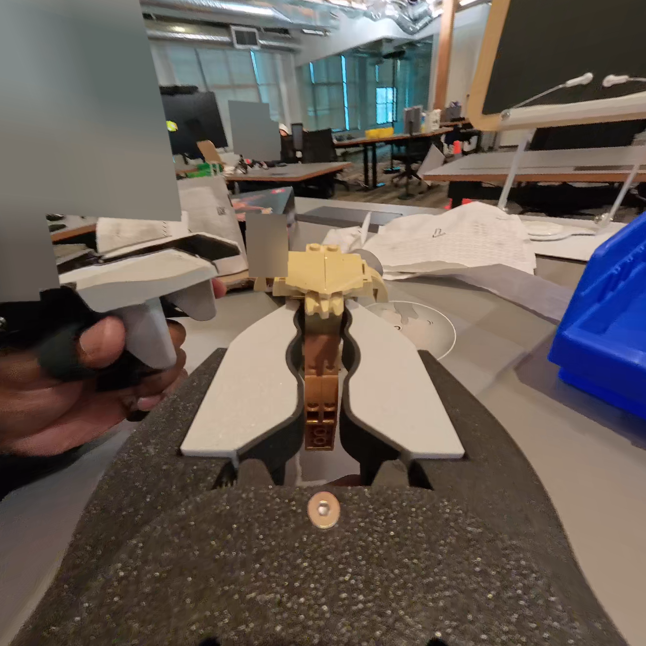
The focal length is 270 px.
Let me know whether the point at [531, 165] is farther from the camera than 1 m. Write 1 for yes and 0 for no.

1

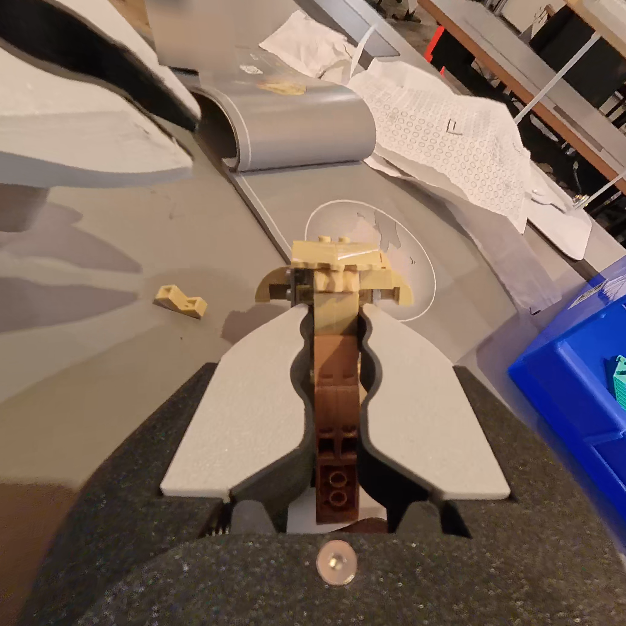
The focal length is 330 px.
Let me know whether the grey table at [67, 365] is farther from the camera than 0.3 m. Write 1 for yes and 0 for no.

0

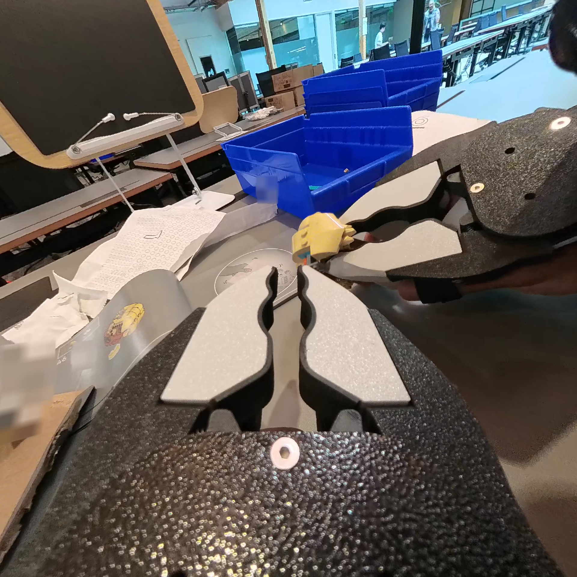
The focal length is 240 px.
Let me know whether the curled booklet at [131, 315] is farther from the camera than 0.4 m. Write 1 for yes and 0 for no.

0

